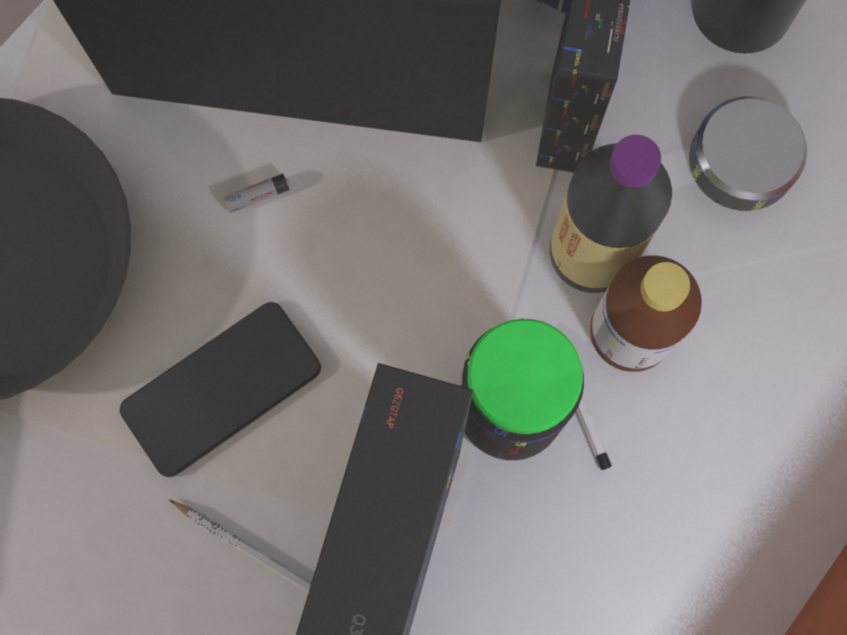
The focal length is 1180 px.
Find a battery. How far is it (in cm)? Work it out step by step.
Location: (257, 192)
Edges: (227, 204), (288, 180)
Span in pixels = √((288 - 227)² + (204 - 180)²) = 66 px
Physical span ≈ 5.1 cm
Distance from the camera = focal length · physical span / span in pixels = 1180 · 5.1 / 66 = 91.2 cm
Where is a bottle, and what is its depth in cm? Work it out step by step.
Location: (645, 313)
Edges: (612, 281), (676, 346)
Span in pixels = √((676 - 612)² + (346 - 281)²) = 91 px
Physical span ≈ 6.2 cm
Distance from the camera = focal length · physical span / span in pixels = 1180 · 6.2 / 91 = 80.4 cm
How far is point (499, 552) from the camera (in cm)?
86.6
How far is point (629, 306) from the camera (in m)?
0.795
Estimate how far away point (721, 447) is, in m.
0.883
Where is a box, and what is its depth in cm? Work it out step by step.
Location: (581, 80)
Edges: (552, 77), (613, 88)
Span in pixels = √((613 - 552)² + (88 - 77)²) = 62 px
Physical span ≈ 4.1 cm
Distance from the camera = focal length · physical span / span in pixels = 1180 · 4.1 / 62 = 78.0 cm
